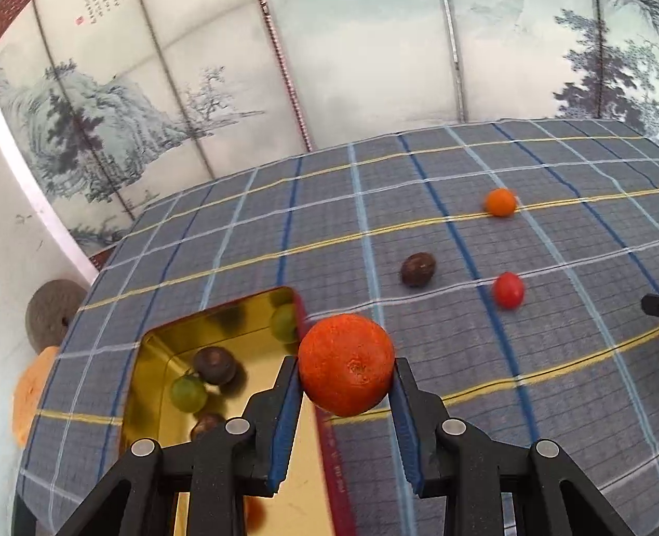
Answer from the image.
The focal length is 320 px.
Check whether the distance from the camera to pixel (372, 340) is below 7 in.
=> Yes.
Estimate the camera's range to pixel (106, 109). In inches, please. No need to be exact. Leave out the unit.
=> 37
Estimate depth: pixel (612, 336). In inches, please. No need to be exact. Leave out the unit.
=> 8
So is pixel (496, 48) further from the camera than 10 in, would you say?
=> Yes.
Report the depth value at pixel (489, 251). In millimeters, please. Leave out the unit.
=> 311
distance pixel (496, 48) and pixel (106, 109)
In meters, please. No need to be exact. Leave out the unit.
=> 1.41
